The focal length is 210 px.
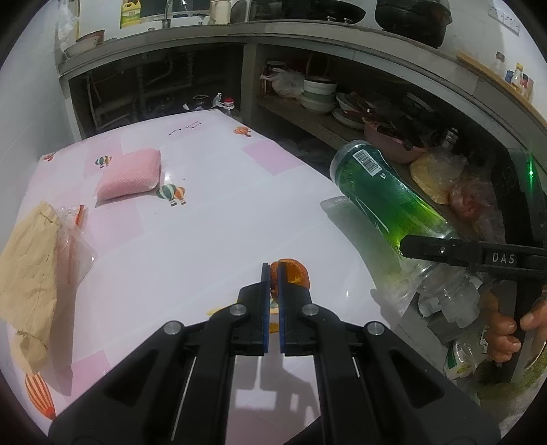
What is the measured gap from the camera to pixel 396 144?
22.14 inches

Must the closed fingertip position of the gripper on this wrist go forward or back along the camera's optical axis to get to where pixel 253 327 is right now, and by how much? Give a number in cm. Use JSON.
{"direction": "back", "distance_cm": 5.9}

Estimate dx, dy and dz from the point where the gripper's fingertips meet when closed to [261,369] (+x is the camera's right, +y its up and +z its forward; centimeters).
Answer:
(-1.0, -8.6, 0.7)

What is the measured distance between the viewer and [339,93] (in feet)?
2.48

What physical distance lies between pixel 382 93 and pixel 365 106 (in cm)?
32.7

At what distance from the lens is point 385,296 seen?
0.19 metres

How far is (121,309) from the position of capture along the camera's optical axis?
0.15 meters

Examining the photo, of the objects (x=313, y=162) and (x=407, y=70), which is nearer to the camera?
(x=407, y=70)

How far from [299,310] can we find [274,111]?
1024 millimetres

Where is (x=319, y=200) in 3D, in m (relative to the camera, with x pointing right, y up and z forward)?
(0.060, 0.024, 0.281)

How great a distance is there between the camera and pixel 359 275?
0.681 ft

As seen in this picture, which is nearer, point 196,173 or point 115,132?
point 196,173

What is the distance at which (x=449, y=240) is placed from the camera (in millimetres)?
115

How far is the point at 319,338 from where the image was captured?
62mm

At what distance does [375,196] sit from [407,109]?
793mm

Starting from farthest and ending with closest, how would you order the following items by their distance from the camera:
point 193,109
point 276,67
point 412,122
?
1. point 193,109
2. point 276,67
3. point 412,122

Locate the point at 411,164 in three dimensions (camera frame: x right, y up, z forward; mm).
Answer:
(470, 186, 594)

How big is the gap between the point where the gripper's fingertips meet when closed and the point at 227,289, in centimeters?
7.5

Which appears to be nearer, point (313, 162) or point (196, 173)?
point (196, 173)

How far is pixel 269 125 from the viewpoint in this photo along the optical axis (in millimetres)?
1153

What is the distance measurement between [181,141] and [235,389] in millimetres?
392

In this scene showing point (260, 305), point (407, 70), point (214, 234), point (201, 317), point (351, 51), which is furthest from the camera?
point (351, 51)

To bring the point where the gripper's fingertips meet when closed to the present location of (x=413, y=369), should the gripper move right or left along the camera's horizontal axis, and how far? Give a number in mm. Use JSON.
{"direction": "right", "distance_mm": 44}

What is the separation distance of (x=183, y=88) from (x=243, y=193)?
129.8cm

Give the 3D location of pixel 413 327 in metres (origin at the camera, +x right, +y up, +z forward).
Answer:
(0.527, -0.410, 0.589)

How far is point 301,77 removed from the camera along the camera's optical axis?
0.83 meters

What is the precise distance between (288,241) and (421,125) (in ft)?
2.83
